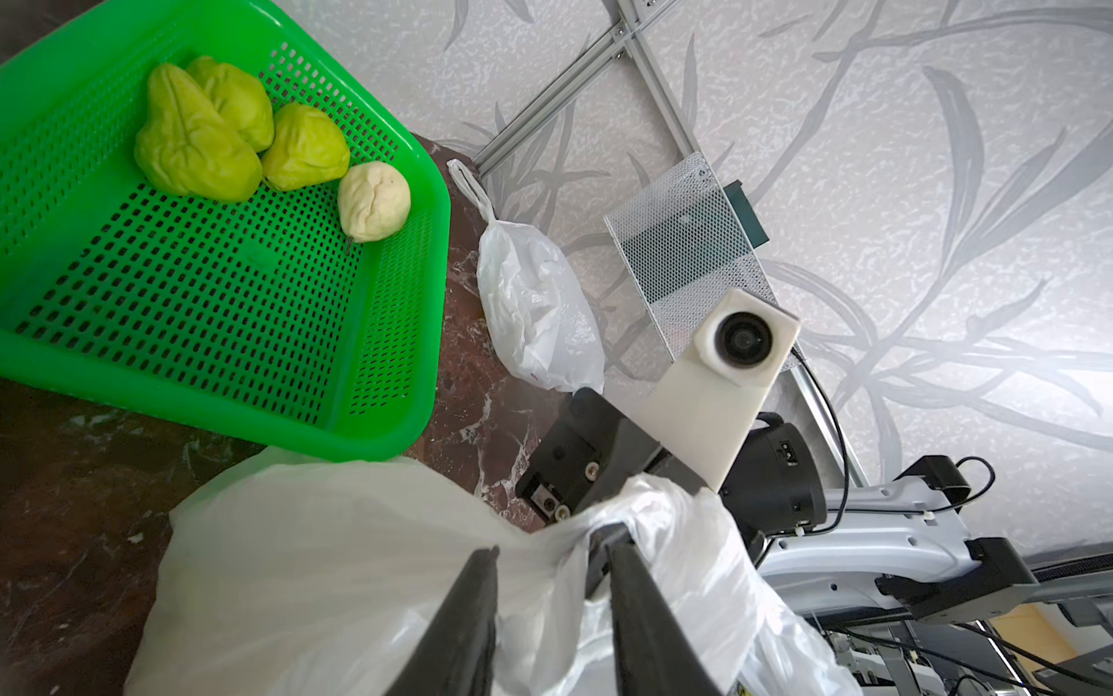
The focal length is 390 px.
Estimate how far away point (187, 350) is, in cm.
28.1
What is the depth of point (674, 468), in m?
0.156
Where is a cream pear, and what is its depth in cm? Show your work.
Pixel: (373, 201)
Edge pixels: (338, 206), (410, 196)
Size in pixels = √((410 − 338)² + (206 − 196)²) = 73 px
True size ≈ 7.6 cm
Depth = focal length × true size / size in pixels = 390 × 7.6 / 73 = 40.6 cm
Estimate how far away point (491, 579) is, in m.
0.087
